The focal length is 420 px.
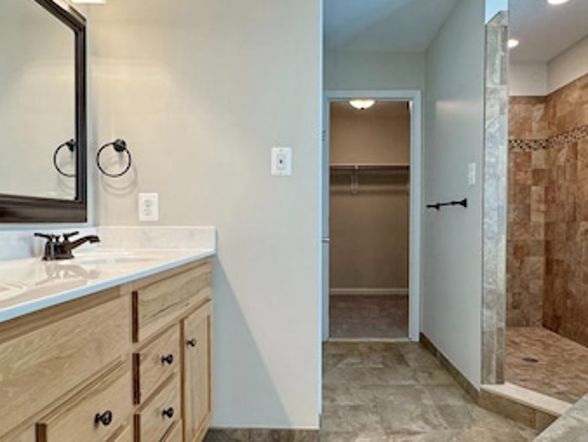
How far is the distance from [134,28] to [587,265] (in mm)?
3307

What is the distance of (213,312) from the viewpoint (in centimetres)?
189

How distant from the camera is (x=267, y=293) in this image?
75.0 inches

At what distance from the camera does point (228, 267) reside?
1.91 m

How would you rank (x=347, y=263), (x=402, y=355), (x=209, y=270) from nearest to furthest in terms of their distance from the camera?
1. (x=209, y=270)
2. (x=402, y=355)
3. (x=347, y=263)

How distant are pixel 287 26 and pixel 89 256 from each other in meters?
1.27

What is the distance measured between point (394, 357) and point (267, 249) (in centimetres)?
168

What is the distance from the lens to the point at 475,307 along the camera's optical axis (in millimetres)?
2278

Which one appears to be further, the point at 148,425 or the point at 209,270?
the point at 209,270

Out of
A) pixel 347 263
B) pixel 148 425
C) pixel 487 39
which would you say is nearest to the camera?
pixel 148 425

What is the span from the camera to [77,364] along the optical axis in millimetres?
846

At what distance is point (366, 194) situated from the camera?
574 cm

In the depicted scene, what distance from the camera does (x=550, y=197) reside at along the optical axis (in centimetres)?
350

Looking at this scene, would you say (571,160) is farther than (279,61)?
Yes

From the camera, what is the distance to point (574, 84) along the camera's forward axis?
3.23 metres

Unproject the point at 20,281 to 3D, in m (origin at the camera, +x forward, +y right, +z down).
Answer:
(1.03, -0.65, 0.15)

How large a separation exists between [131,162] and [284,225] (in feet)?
2.40

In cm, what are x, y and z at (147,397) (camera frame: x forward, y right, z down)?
(116, -40, 49)

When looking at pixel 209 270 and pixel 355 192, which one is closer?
pixel 209 270

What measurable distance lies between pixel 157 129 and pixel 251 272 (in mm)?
758

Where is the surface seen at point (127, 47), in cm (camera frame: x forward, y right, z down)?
(191, -72, -76)

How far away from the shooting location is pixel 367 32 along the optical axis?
121 inches

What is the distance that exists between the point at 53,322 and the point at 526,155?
3795 millimetres
